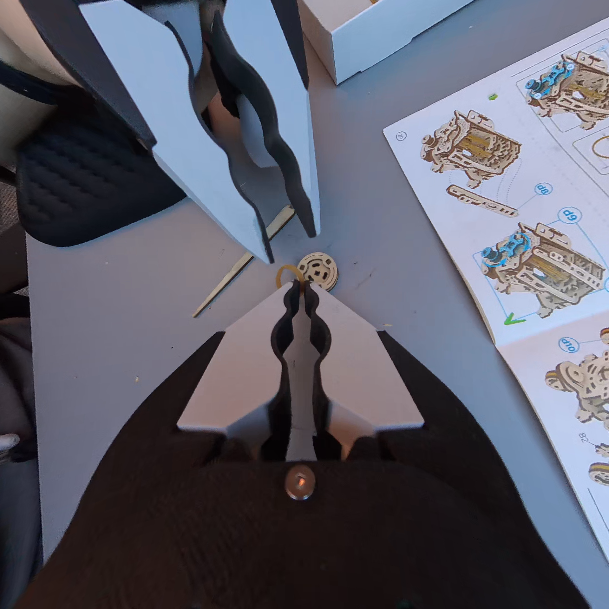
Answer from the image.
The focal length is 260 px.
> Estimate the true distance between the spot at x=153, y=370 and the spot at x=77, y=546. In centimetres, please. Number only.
15.7
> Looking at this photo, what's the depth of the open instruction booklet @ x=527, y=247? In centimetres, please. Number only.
14.0
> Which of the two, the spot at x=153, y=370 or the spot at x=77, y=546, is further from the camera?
spot at x=153, y=370
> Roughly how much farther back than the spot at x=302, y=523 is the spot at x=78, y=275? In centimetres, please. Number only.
17.0
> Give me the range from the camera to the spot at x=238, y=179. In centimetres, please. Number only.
19.3
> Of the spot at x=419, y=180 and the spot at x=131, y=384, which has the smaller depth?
spot at x=419, y=180
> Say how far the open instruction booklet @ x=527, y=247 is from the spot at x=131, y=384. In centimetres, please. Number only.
27.0
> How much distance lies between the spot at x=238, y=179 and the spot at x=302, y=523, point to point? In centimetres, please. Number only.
20.5
